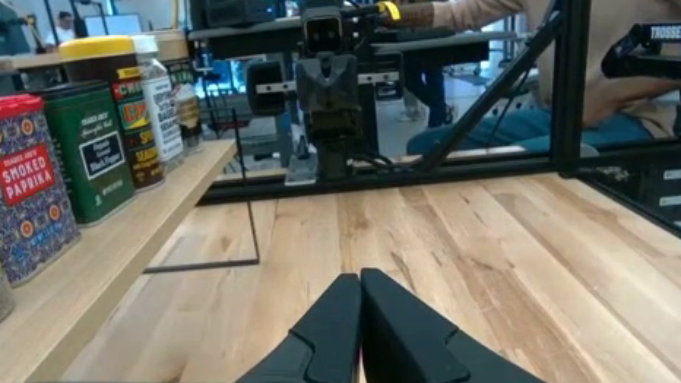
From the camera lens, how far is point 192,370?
13.74 inches

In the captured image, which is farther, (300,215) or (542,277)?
(300,215)

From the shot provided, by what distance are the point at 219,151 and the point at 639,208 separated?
0.505m

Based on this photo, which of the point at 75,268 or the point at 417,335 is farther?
the point at 75,268

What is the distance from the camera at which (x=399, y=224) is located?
1.927 feet

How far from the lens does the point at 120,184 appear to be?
31.5cm

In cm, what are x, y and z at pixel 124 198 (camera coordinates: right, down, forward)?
(-15.0, 0.5, 32.3)

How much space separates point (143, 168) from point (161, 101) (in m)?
0.068

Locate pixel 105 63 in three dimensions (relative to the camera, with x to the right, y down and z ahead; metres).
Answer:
(-0.161, -0.088, 0.321)

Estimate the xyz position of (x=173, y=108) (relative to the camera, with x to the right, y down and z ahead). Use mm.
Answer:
(-147, -72, 412)

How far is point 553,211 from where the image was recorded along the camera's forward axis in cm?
59.2

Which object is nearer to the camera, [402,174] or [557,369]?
[557,369]

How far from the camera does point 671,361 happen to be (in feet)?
1.068

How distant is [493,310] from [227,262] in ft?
0.920

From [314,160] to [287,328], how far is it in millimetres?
509

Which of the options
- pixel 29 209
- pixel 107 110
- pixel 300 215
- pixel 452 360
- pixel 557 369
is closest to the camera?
pixel 452 360

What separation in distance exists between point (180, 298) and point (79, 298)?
25.2cm

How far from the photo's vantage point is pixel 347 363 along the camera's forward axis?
6.3cm

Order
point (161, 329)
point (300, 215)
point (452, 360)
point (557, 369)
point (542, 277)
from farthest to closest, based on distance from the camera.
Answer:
point (300, 215) > point (542, 277) > point (161, 329) > point (557, 369) > point (452, 360)

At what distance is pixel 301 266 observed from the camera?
1.621 feet

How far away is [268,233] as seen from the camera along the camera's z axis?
59.0 cm

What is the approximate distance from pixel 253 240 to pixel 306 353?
516mm

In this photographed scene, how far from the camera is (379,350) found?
86 mm
